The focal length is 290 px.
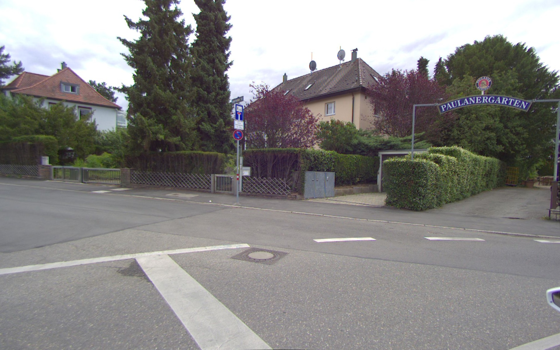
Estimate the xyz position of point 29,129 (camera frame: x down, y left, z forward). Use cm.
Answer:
(-343, 1911, 2170)

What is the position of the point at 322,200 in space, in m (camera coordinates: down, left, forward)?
(0.99, -1.76, 12.46)

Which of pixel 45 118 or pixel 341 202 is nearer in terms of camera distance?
pixel 341 202

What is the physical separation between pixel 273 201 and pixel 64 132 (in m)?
20.6

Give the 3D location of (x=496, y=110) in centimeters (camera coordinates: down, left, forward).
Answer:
(-482, -1629, 2181)

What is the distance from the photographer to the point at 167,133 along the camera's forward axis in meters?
15.5

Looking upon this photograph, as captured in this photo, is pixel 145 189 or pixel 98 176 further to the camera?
pixel 98 176

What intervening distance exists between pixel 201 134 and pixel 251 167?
16.1 ft

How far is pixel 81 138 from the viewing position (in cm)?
2458

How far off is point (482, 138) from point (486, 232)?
17.7m

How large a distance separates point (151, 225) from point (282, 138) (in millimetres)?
12553

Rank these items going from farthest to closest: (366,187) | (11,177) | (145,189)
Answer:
1. (11,177)
2. (366,187)
3. (145,189)

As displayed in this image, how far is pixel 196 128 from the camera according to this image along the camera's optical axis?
18.9 meters

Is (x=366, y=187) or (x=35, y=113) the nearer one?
(x=366, y=187)

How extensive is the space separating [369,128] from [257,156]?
974cm

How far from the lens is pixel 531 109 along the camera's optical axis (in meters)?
23.0

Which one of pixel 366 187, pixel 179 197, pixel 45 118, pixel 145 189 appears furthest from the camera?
pixel 45 118

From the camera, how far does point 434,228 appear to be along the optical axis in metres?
8.14

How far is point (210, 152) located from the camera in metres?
14.8

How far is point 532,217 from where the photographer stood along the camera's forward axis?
398 inches

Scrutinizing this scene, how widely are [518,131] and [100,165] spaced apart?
106 ft

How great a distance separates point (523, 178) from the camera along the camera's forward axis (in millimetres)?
23368

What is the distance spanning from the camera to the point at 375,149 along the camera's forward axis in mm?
17520
